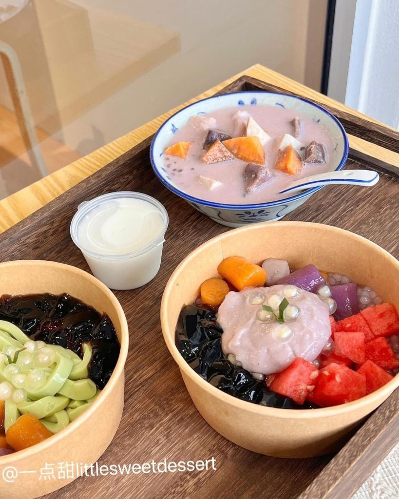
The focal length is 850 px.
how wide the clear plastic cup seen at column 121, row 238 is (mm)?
Around 66 mm.
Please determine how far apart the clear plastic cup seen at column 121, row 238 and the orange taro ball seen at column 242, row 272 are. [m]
Around 0.096 m.
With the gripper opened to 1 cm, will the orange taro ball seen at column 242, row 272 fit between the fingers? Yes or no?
No.
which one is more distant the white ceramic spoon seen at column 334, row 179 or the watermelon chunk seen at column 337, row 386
The white ceramic spoon.
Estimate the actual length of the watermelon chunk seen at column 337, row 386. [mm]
Around 36 mm.
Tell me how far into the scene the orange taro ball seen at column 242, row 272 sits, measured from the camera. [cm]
Around 56.7 cm.
